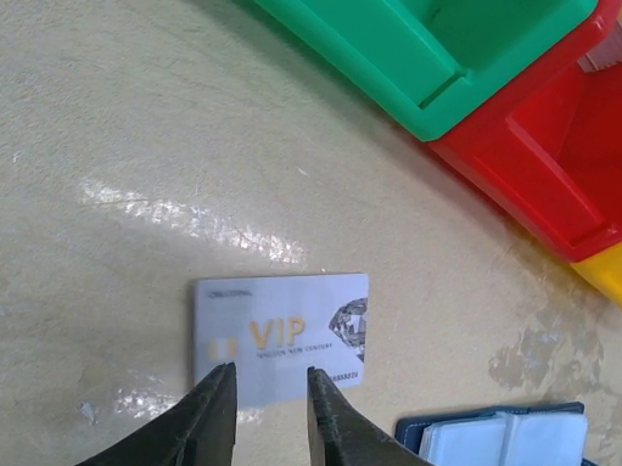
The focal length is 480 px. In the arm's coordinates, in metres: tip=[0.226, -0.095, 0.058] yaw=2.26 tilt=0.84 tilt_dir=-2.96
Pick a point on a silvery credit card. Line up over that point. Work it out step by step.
Silvery credit card: at (284, 325)
Spot straight below the gripper: (217, 343)
Gap right in the picture ~ 0.029 m
Gap up in the picture ~ 0.004 m
Picture right, in the arm's axes = (cos(yaw), sin(yaw)) = (cos(2.26), sin(2.26)) = (-0.636, 0.772)
Picture up, in the arm's axes = (-sin(yaw), cos(yaw)) = (-0.772, -0.636)
Move = gap right * picture right + gap up * picture up = 0.029 * (-0.636, 0.772) + 0.004 * (-0.772, -0.636) = (-0.022, 0.020) m
New position = tip + move = (0.226, -0.095) + (-0.022, 0.020) = (0.204, -0.075) m
Length of the move = sqrt((-0.022)**2 + 0.020**2) = 0.030 m
Lined up already (within 0.02 m)? 0.030 >= 0.02, so no
